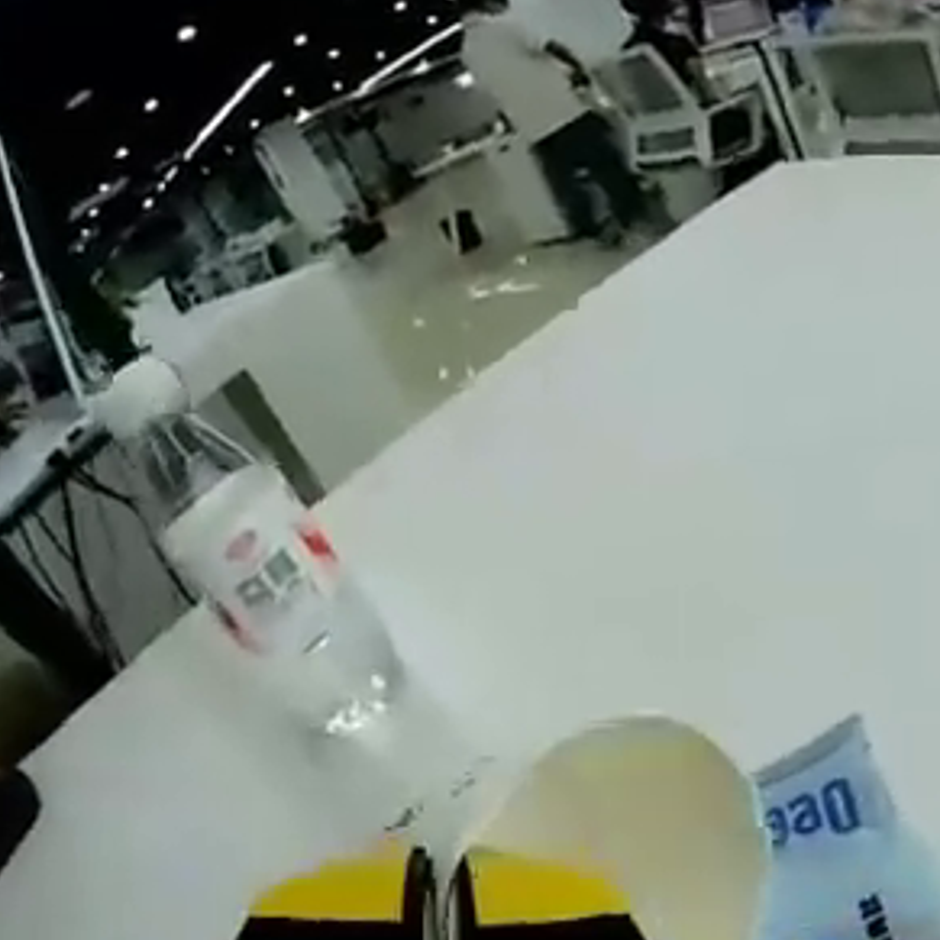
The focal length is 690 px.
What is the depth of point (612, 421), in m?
0.40
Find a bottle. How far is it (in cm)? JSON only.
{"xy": [247, 544], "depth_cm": 24.2}
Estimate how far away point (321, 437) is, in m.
1.96
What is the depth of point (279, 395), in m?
1.85
